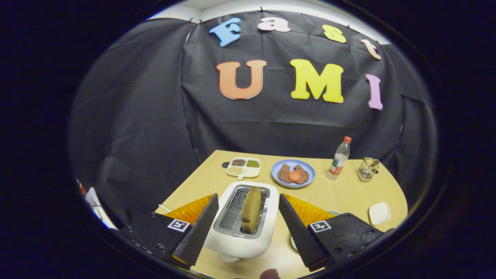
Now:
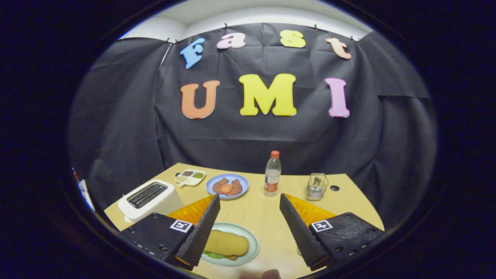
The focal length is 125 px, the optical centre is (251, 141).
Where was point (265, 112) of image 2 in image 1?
[316, 97]
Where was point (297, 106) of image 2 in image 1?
[344, 95]
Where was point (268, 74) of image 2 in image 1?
[319, 61]
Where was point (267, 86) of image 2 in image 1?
[318, 73]
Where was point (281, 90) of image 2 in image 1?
[331, 79]
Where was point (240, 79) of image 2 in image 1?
[291, 62]
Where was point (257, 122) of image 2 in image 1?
[308, 106]
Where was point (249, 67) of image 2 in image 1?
[299, 52]
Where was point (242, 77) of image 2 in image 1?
[293, 61]
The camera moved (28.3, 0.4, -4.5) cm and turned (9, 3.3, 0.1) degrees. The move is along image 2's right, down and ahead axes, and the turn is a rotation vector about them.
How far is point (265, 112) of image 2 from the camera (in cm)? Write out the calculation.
Same point in image 1: (316, 97)
Lens distortion: too large to triangulate
Estimated depth ≈ 77.6 cm
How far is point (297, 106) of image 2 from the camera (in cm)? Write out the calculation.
Same point in image 1: (344, 95)
Lens distortion: too large to triangulate
Estimated depth ≈ 72.7 cm
